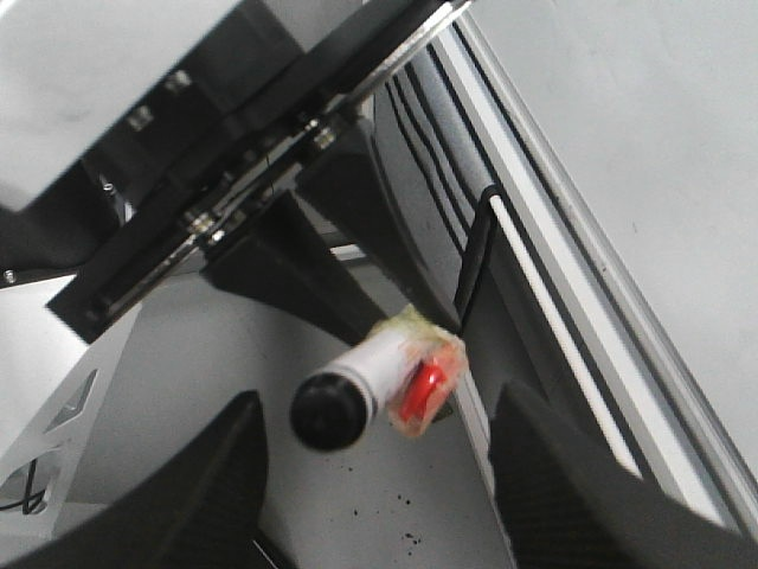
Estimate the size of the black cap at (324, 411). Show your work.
True size ≈ 1.5 cm
Edge pixels: (290, 411), (367, 411)
Size in pixels = 367 - 290 = 77 px
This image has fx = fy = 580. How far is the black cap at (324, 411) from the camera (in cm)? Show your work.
Depth = focal length × true size / size in pixels = 580 × 1.5 / 77 = 11.3 cm
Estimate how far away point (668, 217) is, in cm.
29.9
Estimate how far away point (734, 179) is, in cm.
25.4
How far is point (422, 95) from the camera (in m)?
0.681
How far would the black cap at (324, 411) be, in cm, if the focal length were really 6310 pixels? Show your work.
Depth = focal length × true size / size in pixels = 6310 × 1.5 / 77 = 122.9 cm
